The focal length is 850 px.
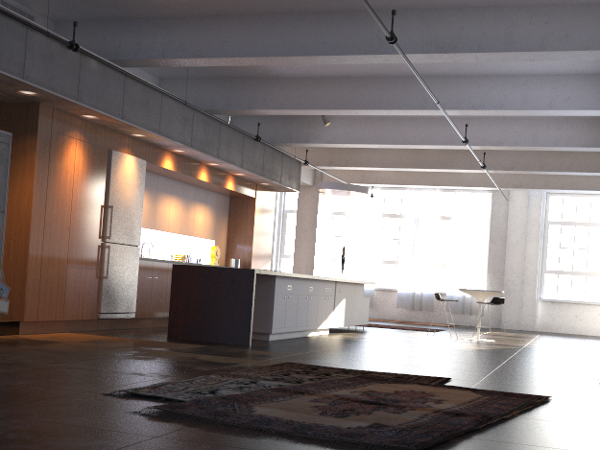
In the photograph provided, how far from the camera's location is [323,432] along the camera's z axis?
4489mm

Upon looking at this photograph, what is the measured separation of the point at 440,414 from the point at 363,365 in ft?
11.7

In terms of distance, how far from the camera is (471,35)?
30.9 feet

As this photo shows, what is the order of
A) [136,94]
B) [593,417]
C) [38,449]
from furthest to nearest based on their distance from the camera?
1. [136,94]
2. [593,417]
3. [38,449]

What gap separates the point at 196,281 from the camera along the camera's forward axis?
10.8 metres

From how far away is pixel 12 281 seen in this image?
9.89 metres

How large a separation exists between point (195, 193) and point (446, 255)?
10382mm

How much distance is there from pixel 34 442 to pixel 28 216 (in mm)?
6456

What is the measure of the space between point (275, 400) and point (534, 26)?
560 cm

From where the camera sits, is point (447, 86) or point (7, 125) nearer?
point (7, 125)

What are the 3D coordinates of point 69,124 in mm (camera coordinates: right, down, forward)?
(-2840, -1236, 10563)

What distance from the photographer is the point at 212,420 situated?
4.66 metres

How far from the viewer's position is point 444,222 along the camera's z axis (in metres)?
23.8

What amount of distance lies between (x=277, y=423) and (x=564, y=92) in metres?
8.64

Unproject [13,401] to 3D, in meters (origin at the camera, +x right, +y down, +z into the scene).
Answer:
(-1.69, 1.04, 4.97)

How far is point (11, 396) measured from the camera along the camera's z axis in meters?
5.14

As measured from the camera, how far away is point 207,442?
411cm

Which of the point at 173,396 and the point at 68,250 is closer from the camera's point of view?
the point at 173,396

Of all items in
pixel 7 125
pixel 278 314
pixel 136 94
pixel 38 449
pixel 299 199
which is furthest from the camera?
pixel 299 199

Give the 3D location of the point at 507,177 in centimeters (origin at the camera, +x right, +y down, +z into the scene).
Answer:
(498, -114, 2053)

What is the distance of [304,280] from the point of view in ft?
42.4

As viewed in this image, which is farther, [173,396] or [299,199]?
[299,199]

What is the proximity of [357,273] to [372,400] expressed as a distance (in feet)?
60.6
